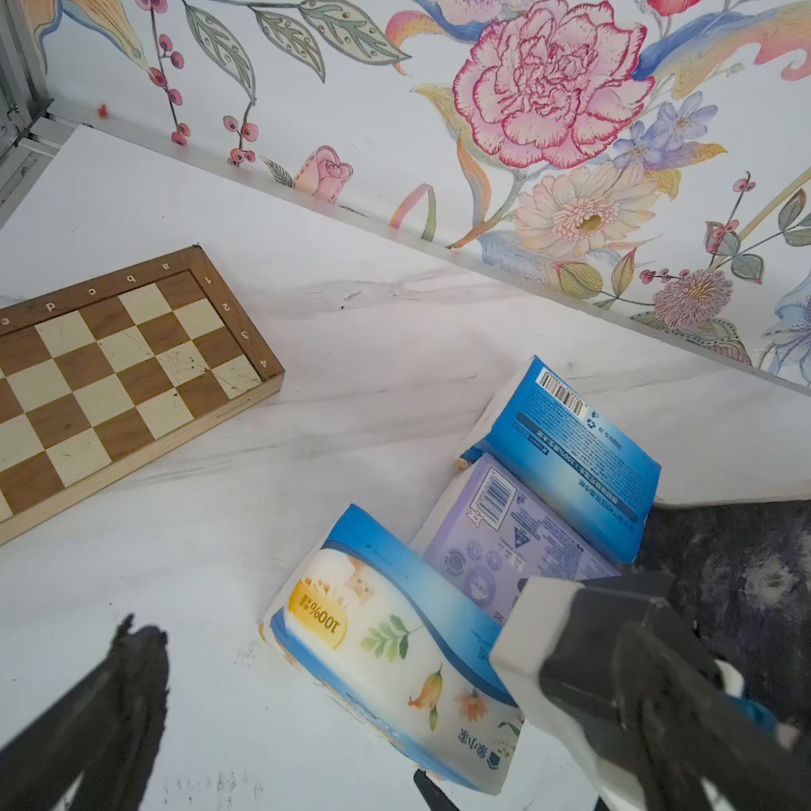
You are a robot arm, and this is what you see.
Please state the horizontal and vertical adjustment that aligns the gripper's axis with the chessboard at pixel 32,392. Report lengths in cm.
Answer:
Left by 21.4 cm / down by 3.3 cm
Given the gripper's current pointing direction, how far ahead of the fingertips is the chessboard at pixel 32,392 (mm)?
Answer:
179 mm
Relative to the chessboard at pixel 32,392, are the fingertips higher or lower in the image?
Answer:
Lower
